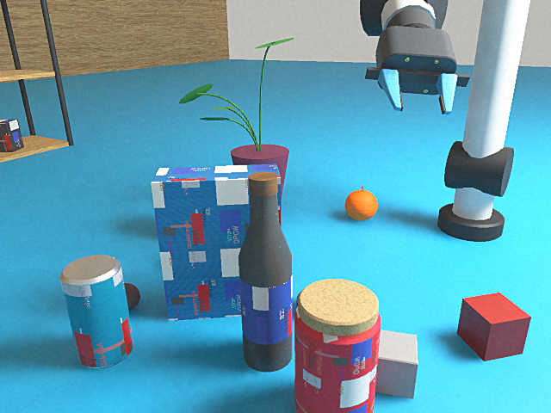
depth at pixel (330, 285): 0.439 m
nearer to lens (the can at (97, 310) / pixel (461, 199)): the can at (97, 310)
the bottle at (265, 280) z-depth: 0.470 m
front-most of pixel (195, 176), the cube at (397, 364): the cube at (397, 364)
pixel (42, 318) camera range: 0.619 m
pixel (461, 199) to the can at (97, 310) dist: 0.655 m
pixel (85, 165) depth: 1.326 m
estimated 3D distance, pixel (436, 9) to the cube at (397, 364): 0.476 m
